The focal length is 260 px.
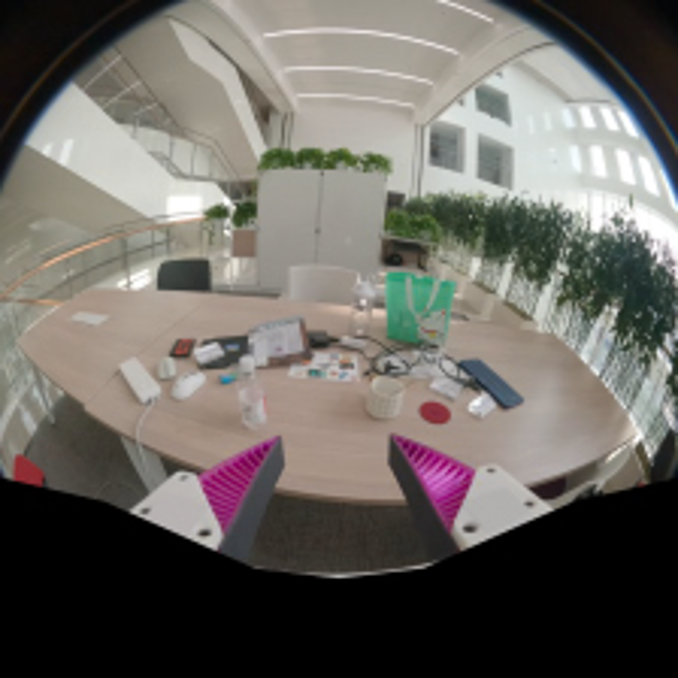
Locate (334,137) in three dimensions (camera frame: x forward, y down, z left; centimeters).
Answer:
(597.0, -572.6, 17.9)

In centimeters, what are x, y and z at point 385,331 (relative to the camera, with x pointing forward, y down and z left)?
(107.4, -2.4, -18.5)

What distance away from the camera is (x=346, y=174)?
2.62 meters

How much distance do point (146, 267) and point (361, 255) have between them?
3577mm

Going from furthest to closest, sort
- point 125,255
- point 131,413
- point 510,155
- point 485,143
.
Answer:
point 485,143 → point 510,155 → point 125,255 → point 131,413

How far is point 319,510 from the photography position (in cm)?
125.0

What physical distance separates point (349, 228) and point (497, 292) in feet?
6.97

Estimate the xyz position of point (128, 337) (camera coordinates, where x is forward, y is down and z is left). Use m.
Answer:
(0.812, 0.001, 0.861)

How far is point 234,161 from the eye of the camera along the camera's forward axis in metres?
5.10

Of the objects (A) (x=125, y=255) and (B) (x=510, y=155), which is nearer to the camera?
(A) (x=125, y=255)

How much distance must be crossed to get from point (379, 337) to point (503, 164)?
7.22 m

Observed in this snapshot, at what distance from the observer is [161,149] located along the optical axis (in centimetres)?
282.9

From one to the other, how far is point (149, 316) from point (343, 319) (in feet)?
3.02

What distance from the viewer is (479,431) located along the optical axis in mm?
594

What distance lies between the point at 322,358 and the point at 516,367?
77.5 cm

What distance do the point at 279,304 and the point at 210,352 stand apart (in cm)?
53.2

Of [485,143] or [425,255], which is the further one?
[485,143]

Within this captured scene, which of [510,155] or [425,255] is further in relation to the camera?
[510,155]

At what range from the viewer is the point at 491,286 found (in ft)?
10.44

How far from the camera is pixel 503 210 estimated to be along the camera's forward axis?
2695 millimetres

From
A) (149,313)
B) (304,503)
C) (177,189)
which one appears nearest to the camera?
(149,313)

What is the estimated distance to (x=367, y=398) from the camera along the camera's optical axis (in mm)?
635

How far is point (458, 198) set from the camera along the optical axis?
379.5 centimetres
